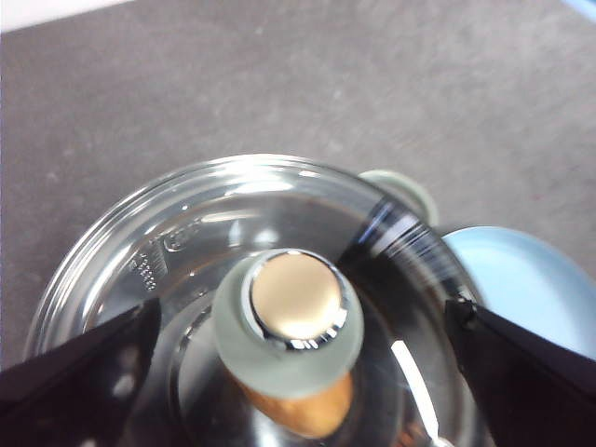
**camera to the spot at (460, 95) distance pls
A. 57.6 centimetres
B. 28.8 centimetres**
A

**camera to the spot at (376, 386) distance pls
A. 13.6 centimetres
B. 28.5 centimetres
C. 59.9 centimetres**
B

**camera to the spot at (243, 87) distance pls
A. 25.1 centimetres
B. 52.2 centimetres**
B

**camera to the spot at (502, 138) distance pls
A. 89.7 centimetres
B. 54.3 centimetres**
B

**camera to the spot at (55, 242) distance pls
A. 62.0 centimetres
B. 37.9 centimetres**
B

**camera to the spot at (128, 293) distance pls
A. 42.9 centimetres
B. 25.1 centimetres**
B

